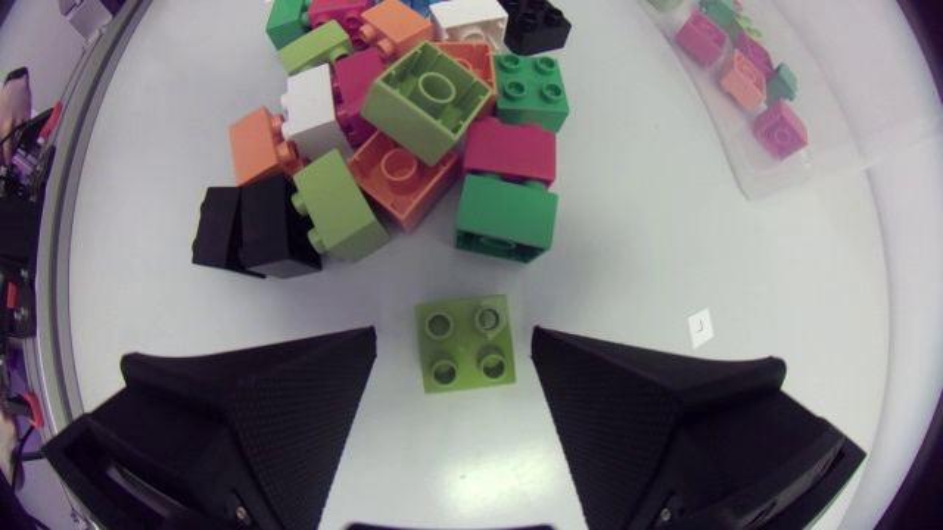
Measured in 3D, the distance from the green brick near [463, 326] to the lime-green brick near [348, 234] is 4.8 cm.
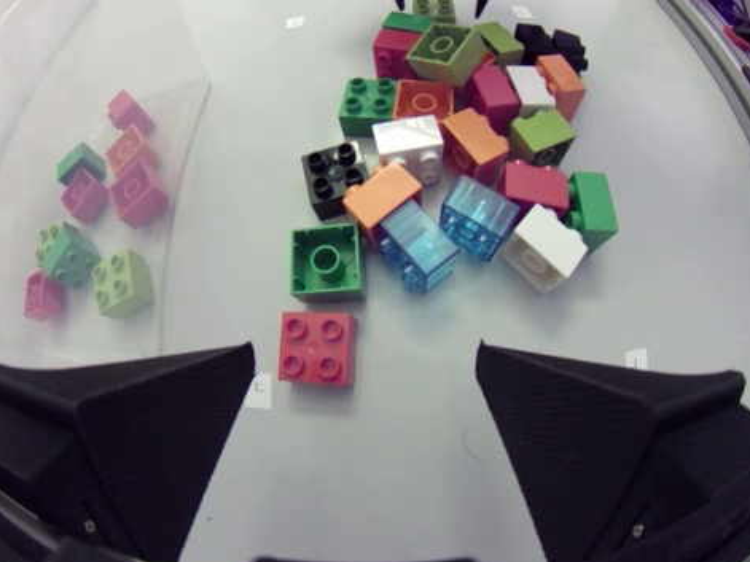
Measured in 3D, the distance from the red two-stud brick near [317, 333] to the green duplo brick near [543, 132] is 14.7 cm.
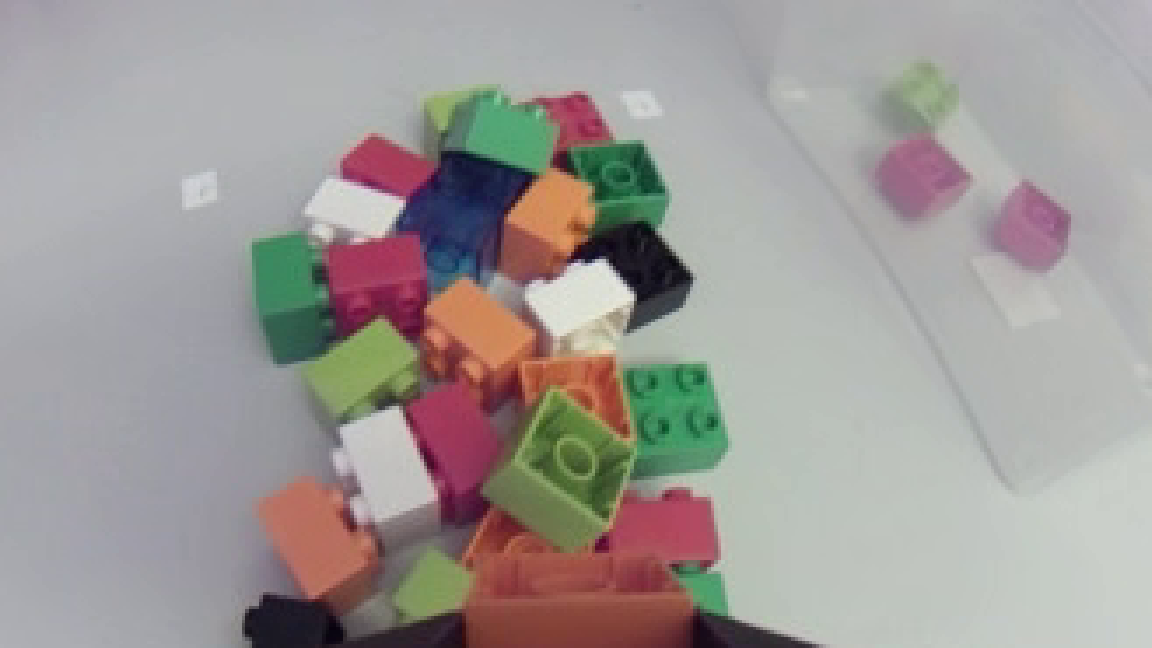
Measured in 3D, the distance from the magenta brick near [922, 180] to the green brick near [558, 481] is 18.6 cm.
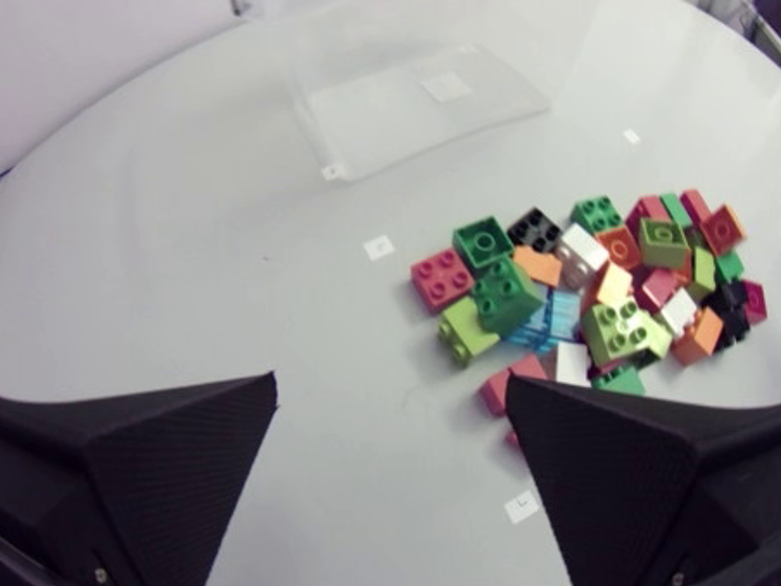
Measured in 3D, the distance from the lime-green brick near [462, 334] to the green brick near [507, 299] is 3.2 cm.
